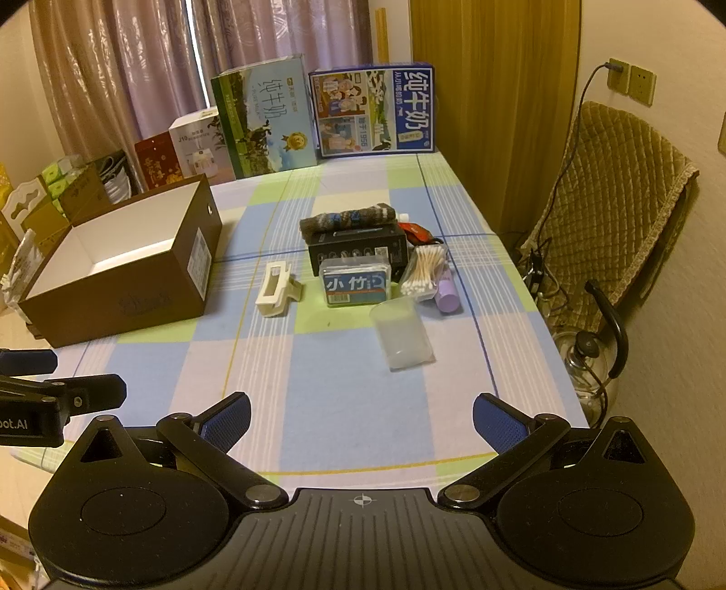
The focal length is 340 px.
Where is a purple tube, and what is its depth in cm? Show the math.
Location: (447, 297)
Endpoints: (440, 277), (451, 312)
Size in the image = √((451 - 440)² + (312 - 277)²) = 37 px
Physical size ≈ 4.6 cm
Depth = focal length · physical size / size in the image = 340 · 4.6 / 37 = 42.3 cm
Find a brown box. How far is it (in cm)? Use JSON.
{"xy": [132, 267], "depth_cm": 37.1}
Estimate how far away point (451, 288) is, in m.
0.40
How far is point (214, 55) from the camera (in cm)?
76.7
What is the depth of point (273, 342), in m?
0.41
